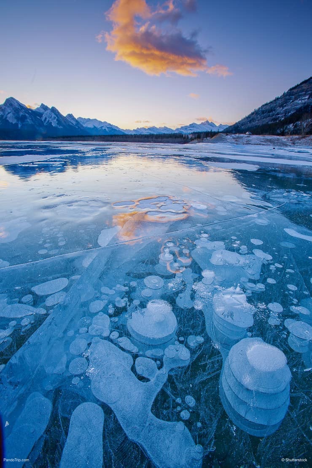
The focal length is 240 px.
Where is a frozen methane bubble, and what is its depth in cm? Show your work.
Position in the image: (256, 386)
Endpoints: (252, 337), (259, 436)
Span in pixels = √((259 − 252)² + (436 − 337)²) = 99 px
Real span ≈ 46.2 cm
Depth = focal length × real span / span in pixels = 240 × 46.2 / 99 = 112.0 cm
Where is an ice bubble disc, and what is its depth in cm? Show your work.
Position in the image: (259, 366)
Endpoints: (231, 347), (287, 385)
Span in pixels = √((287 − 231)² + (385 − 347)²) = 68 px
Real span ≈ 33.2 cm
Depth = focal length × real span / span in pixels = 240 × 33.2 / 68 = 117.2 cm
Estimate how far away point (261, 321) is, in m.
1.417
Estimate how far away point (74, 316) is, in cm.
145.5
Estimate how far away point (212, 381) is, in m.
1.147
